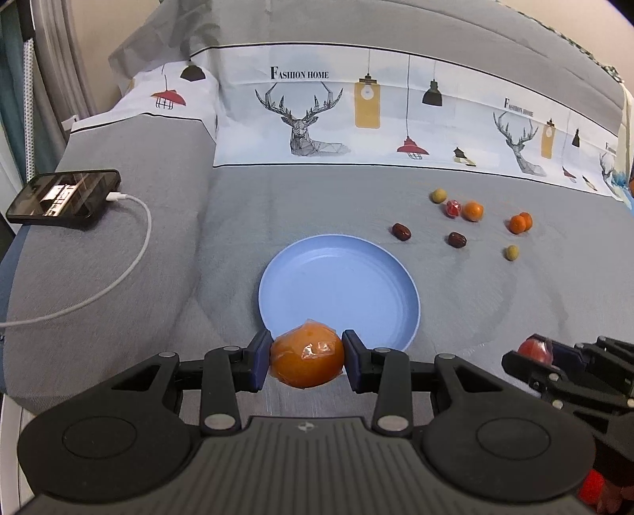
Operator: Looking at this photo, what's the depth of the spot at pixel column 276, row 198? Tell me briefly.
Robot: The spot at pixel column 276, row 198 has a depth from the camera of 48.6 cm.
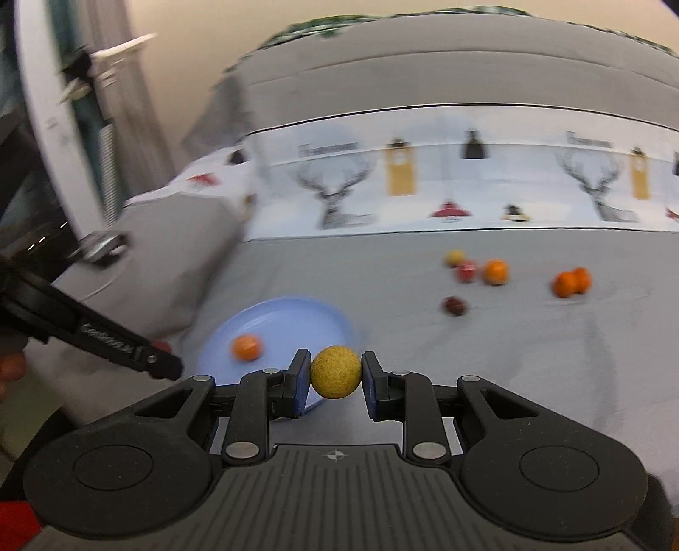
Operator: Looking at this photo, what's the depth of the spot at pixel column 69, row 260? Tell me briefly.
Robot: The spot at pixel column 69, row 260 has a depth from the camera of 40.0 cm.
